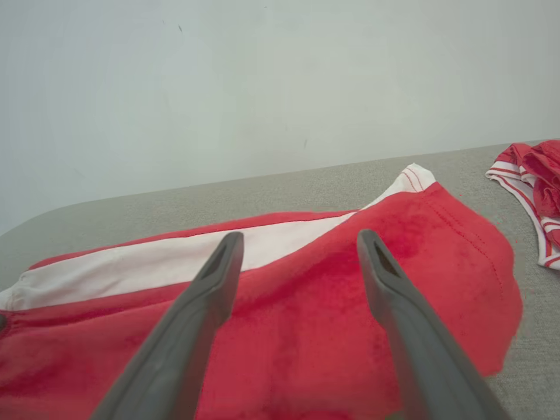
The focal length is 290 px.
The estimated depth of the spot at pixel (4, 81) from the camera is 0.692 m.
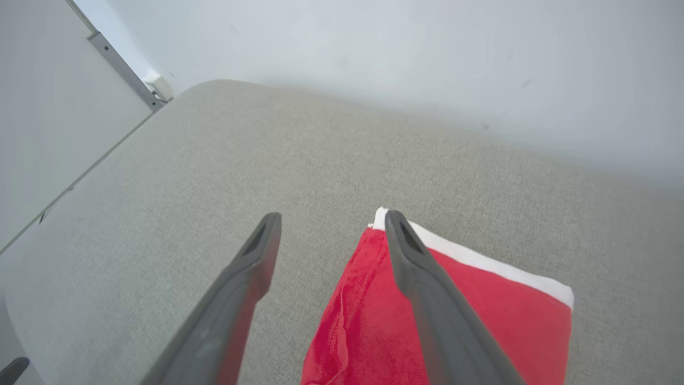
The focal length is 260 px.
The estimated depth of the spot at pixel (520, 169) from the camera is 0.282 m.
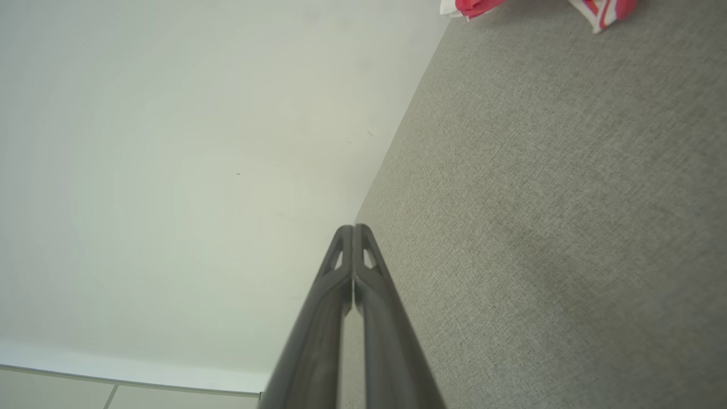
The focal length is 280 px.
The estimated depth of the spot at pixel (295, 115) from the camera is 0.551 m.
